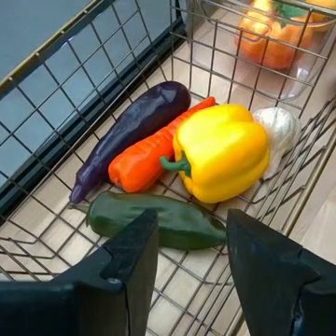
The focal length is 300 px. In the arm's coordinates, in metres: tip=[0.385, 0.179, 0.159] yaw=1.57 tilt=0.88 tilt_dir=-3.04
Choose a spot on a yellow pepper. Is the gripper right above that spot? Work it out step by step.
Yellow pepper: at (224, 149)
Going straight down, the gripper lands at: (204, 294)
Error right in the picture ≈ 0.023 m
Error up in the picture ≈ 0.095 m
Picture right, in the arm's axes = (cos(yaw), sin(yaw)) = (cos(1.57), sin(1.57)) = (0.001, 1.000)
Picture up, in the arm's axes = (-sin(yaw), cos(yaw)) = (-1.000, 0.001)
Move = error right * picture right + error up * picture up = 0.023 * (0.001, 1.000) + 0.095 * (-1.000, 0.001) = (-0.095, 0.023) m
New position = tip + move = (0.385, 0.179) + (-0.095, 0.023) = (0.290, 0.202) m
Length of the move = sqrt((-0.095)^2 + 0.023^2) = 0.098 m
Lined up (within 0.02 m)? 0.098 >= 0.02, so no
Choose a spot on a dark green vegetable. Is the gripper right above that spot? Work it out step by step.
Dark green vegetable: at (186, 224)
Going straight down, the gripper lands at: (204, 294)
Error right in the picture ≈ -0.011 m
Error up in the picture ≈ 0.051 m
Picture right, in the arm's axes = (cos(yaw), sin(yaw)) = (cos(1.57), sin(1.57)) = (0.001, 1.000)
Picture up, in the arm's axes = (-sin(yaw), cos(yaw)) = (-1.000, 0.001)
Move = error right * picture right + error up * picture up = -0.011 * (0.001, 1.000) + 0.051 * (-1.000, 0.001) = (-0.051, -0.011) m
New position = tip + move = (0.385, 0.179) + (-0.051, -0.011) = (0.334, 0.168) m
Length of the move = sqrt((-0.051)^2 + (-0.011)^2) = 0.052 m
Lined up (within 0.02 m)? 0.052 >= 0.02, so no
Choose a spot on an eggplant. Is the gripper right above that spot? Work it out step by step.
Eggplant: at (131, 125)
Going straight down, the gripper lands at: (204, 294)
Error right in the picture ≈ -0.061 m
Error up in the picture ≈ 0.149 m
Picture right, in the arm's axes = (cos(yaw), sin(yaw)) = (cos(1.57), sin(1.57)) = (0.001, 1.000)
Picture up, in the arm's axes = (-sin(yaw), cos(yaw)) = (-1.000, 0.001)
Move = error right * picture right + error up * picture up = -0.061 * (0.001, 1.000) + 0.149 * (-1.000, 0.001) = (-0.149, -0.061) m
New position = tip + move = (0.385, 0.179) + (-0.149, -0.061) = (0.236, 0.118) m
Length of the move = sqrt((-0.149)^2 + (-0.061)^2) = 0.161 m
Lined up (within 0.02 m)? 0.161 >= 0.02, so no
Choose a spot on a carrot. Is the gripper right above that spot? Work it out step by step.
Carrot: at (146, 158)
Going straight down, the gripper lands at: (204, 294)
Error right in the picture ≈ -0.045 m
Error up in the picture ≈ 0.110 m
Picture right, in the arm's axes = (cos(yaw), sin(yaw)) = (cos(1.57), sin(1.57)) = (0.001, 1.000)
Picture up, in the arm's axes = (-sin(yaw), cos(yaw)) = (-1.000, 0.001)
Move = error right * picture right + error up * picture up = -0.045 * (0.001, 1.000) + 0.110 * (-1.000, 0.001) = (-0.110, -0.045) m
New position = tip + move = (0.385, 0.179) + (-0.110, -0.045) = (0.275, 0.134) m
Length of the move = sqrt((-0.110)^2 + (-0.045)^2) = 0.119 m
Lined up (within 0.02 m)? 0.119 >= 0.02, so no
